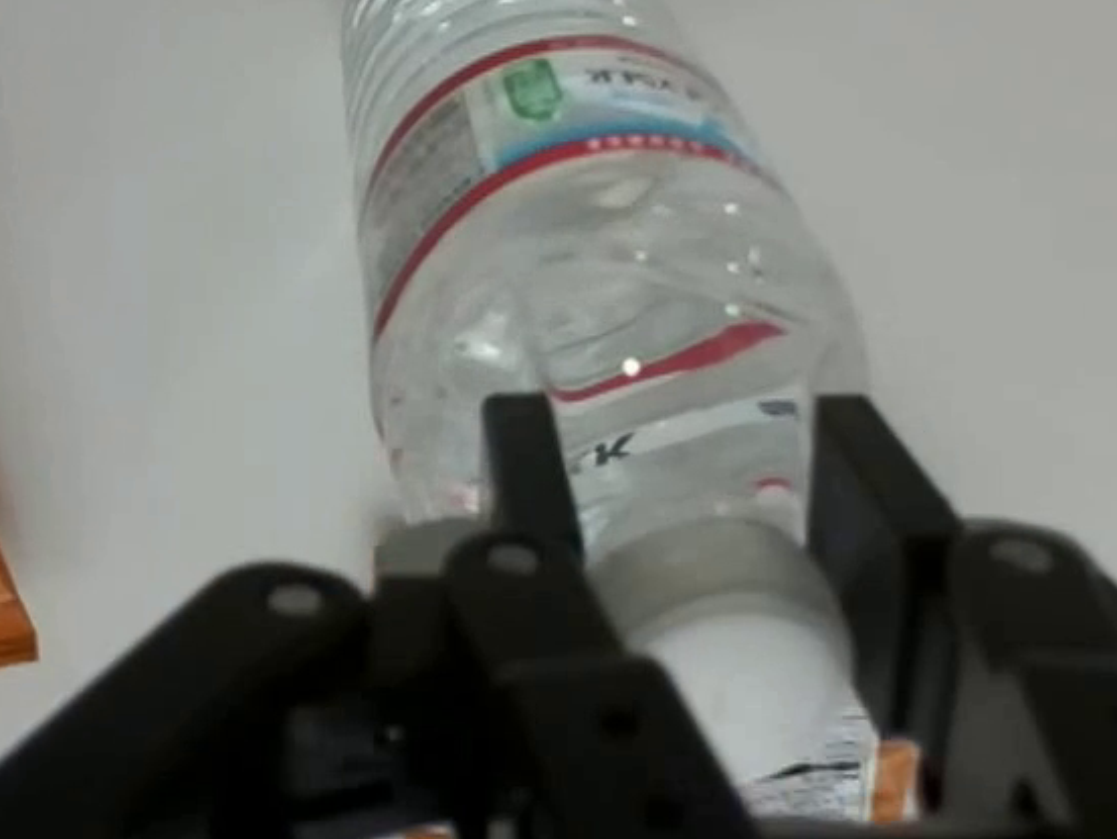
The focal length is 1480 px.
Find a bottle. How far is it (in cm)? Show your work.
Position in the image: (598, 271)
Edges: (372, 351), (851, 309)
Apparent size = √((851 − 372)² + (351 − 309)²) = 481 px
Real size ≈ 6.1 cm
Distance = focal length × real size ÷ apparent size = 1480 × 6.1 ÷ 481 = 18.8 cm
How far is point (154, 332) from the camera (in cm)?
34.2
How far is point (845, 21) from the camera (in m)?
0.325
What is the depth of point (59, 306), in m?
0.338
